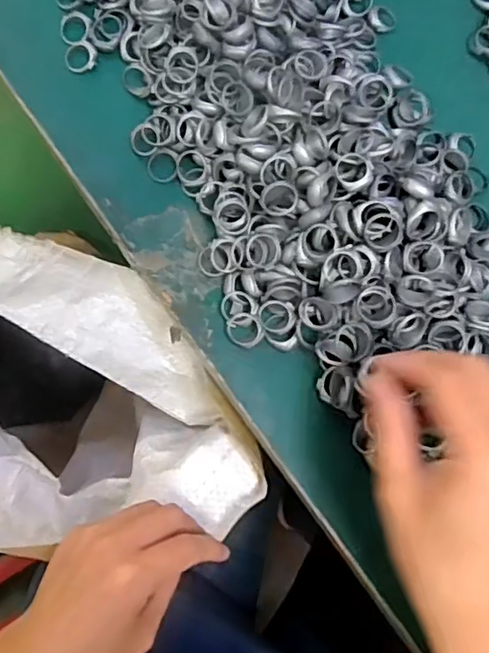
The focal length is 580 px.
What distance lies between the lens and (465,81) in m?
0.44

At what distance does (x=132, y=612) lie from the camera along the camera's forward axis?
0.30m

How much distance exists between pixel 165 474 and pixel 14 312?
16.5 centimetres

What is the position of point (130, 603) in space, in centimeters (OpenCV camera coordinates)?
(-5.8, 13.5, 29.5)

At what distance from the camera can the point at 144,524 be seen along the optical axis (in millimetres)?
321

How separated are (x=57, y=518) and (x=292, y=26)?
14.49 inches

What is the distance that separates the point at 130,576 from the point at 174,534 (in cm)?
3.6

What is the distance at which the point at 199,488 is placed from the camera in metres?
0.39

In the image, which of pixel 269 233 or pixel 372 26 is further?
pixel 372 26

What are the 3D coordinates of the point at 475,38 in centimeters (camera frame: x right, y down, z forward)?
(17.2, -21.9, 44.2)

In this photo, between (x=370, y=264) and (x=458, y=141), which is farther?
(x=458, y=141)

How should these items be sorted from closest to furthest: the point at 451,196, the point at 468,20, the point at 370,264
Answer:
the point at 370,264 → the point at 451,196 → the point at 468,20

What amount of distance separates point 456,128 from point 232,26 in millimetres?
182

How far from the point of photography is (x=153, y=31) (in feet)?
1.19

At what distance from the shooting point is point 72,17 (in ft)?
1.26

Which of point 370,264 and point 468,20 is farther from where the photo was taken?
point 468,20

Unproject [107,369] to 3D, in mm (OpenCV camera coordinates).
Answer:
(-106, 32, 436)

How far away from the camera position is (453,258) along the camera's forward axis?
1.240 feet

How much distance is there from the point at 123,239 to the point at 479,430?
228 mm

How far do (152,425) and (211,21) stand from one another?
0.29m

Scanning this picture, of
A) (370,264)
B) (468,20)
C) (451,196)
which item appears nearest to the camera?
(370,264)

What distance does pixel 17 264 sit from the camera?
411 mm

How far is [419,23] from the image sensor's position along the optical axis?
444mm
